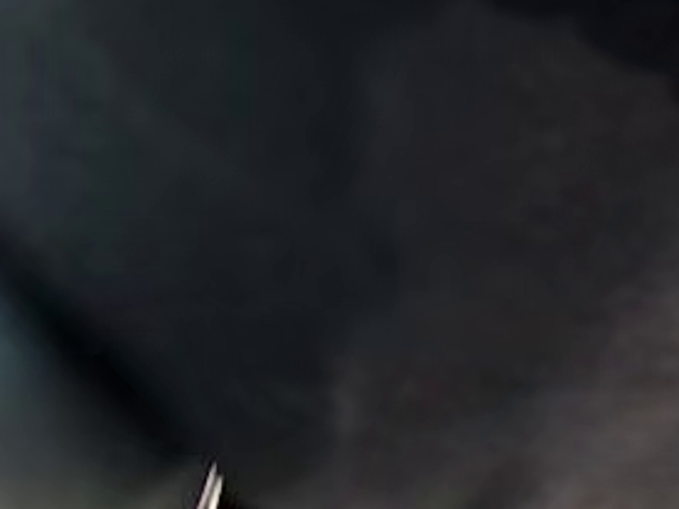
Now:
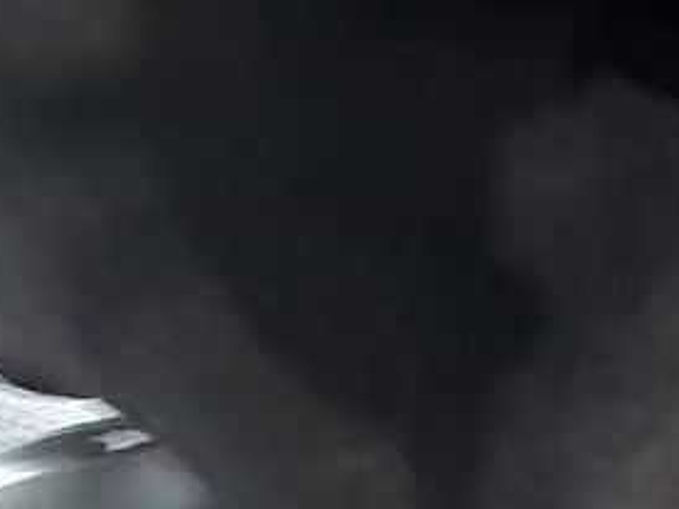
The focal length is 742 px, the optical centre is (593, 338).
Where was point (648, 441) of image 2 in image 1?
moved
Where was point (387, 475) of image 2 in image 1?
moved
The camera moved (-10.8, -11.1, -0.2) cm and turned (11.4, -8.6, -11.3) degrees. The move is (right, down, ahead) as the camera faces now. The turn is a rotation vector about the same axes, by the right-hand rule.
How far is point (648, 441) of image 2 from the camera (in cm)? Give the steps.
Same point in image 1: it moved, so can't triangulate
Estimated depth ~ 7.4 cm
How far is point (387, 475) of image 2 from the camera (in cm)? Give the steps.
Same point in image 1: it moved, so can't triangulate
Estimated depth ~ 7.7 cm
